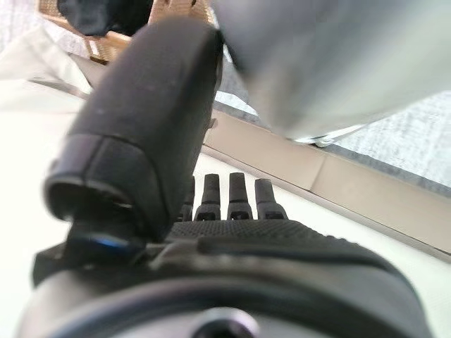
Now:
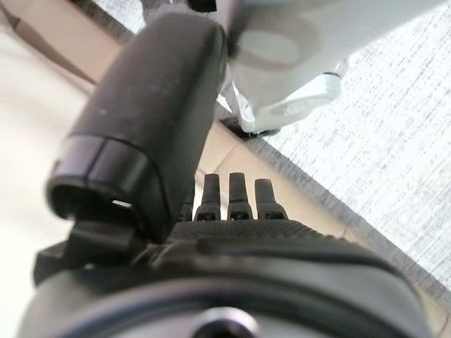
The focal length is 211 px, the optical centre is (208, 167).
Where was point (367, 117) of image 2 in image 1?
[439, 92]
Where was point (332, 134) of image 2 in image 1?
[408, 120]
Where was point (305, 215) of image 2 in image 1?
[421, 207]
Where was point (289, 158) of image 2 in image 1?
[369, 155]
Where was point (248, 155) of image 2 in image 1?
[338, 162]
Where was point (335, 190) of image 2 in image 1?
[431, 175]
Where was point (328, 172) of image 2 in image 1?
[417, 159]
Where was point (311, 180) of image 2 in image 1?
[401, 171]
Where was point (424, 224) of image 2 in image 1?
out of view
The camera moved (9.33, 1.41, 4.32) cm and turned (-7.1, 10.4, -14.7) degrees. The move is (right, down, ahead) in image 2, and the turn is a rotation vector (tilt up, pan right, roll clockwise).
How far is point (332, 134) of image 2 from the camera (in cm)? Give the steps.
In image 1: (408, 120)
Lens distortion: small
Without the rotation = (408, 120) rotated by (7.1, -10.4, 14.7) degrees = (356, 143)
Disparity in x = 356 − 332 = 24 px
Pixels from centre = 356 − 208 = 148 px
Depth = (focal length × move right − pixels from centre × move ahead) / disparity = (211 × 9.33 − 148 × 4.32) / 24 = (1968.63 − 639.36) / 24 = 1329.27 / 24 = 55.4 cm
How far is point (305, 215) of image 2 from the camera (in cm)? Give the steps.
In image 1: (421, 207)
Lens distortion: small
Without the rotation = (421, 207) rotated by (7.1, -10.4, 14.7) degrees = (341, 217)
Disparity in x = 341 − 305 = 36 px
Pixels from centre = 341 − 208 = 133 px
Depth = (focal length × move right − pixels from centre × move ahead) / disparity = (211 × 9.33 − 133 × 4.32) / 36 = (1968.63 − 574.56) / 36 = 1394.07 / 36 = 38.7 cm
